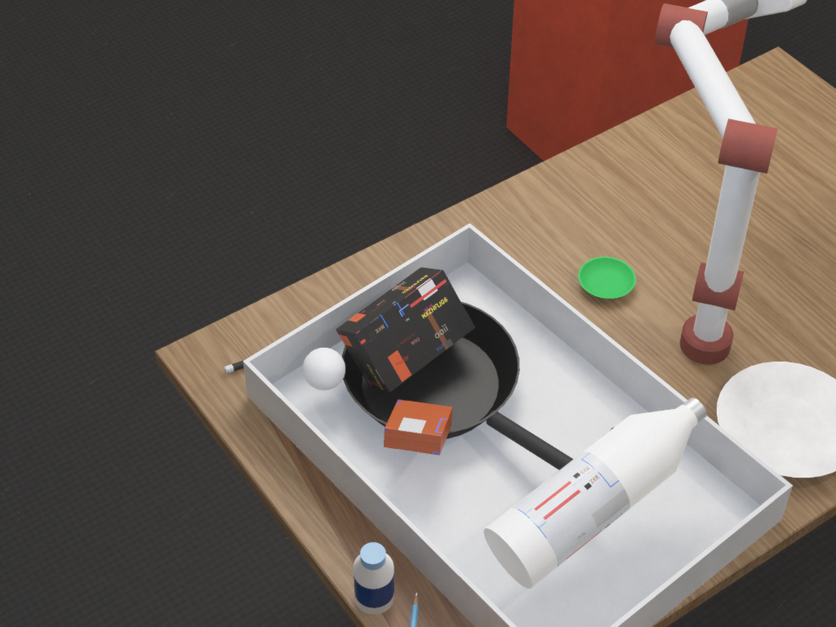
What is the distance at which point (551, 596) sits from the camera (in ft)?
6.106

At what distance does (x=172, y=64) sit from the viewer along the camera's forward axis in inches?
139.16

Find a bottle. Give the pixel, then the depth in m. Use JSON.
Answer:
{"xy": [374, 580], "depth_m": 1.795}

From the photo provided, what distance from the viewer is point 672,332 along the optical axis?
2.151m

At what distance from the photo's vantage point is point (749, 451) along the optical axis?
1.918 metres

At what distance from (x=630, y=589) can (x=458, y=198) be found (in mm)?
1501

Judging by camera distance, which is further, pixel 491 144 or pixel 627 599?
pixel 491 144

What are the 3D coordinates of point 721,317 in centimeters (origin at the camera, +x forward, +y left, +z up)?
(206.0, -40.9, -0.6)

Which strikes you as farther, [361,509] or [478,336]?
[478,336]

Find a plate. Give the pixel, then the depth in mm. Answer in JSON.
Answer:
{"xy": [783, 416], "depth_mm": 2046}

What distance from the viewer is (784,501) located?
1.900 meters

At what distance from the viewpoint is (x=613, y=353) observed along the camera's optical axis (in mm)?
2047

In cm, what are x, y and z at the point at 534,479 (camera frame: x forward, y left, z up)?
(197.7, -15.1, -21.5)

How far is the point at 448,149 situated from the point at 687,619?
48.47 inches

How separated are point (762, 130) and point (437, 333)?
0.524 meters

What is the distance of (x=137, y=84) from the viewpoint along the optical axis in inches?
137.30

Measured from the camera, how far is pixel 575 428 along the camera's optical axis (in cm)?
203.3

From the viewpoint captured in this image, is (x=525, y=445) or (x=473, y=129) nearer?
(x=525, y=445)

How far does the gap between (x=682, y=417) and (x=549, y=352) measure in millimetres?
300
